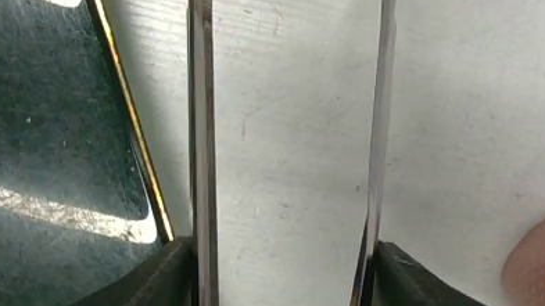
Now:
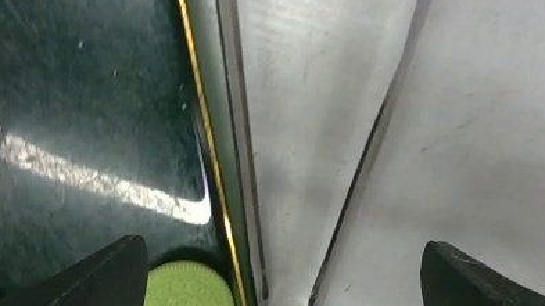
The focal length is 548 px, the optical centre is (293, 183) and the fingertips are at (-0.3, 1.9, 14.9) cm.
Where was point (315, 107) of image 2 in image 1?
[254, 159]
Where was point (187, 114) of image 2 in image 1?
[136, 174]
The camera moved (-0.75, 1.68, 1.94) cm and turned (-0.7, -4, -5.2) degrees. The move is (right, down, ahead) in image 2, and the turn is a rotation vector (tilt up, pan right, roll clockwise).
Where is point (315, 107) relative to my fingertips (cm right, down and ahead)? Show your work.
Match in image 1: (254, 159)
Lens distortion: small
With the camera's turn undone = (254, 159) rotated by (0.7, 4, 5.2) degrees = (295, 151)
Parallax in y = 151 − 107 = 44 px
Pixels from centre = 151 − 183 = -32 px
Depth = (focal length × move down − pixels from centre × move ahead) ÷ parallax = (548 × 1.68 − (-32) × 1.94) ÷ 44 = (920.64 − (-62.08)) ÷ 44 = 982.72 ÷ 44 = 22.3 cm
Right of the camera = (x − centre x) × depth ÷ focal length = (315 − 293) × 22.3 ÷ 548 = 0.9 cm
Down from the camera = (y − centre y) × depth ÷ focal length = (107 − 183) × 22.3 ÷ 548 = -3.1 cm
From the fingertips = (right, down, depth) − fingertips = (0.9, -3.1, 22.3) − (-0.3, 1.9, 14.9) = (1.2, -5.0, 7.4) cm
If I closed now, would that point be between the fingertips? no
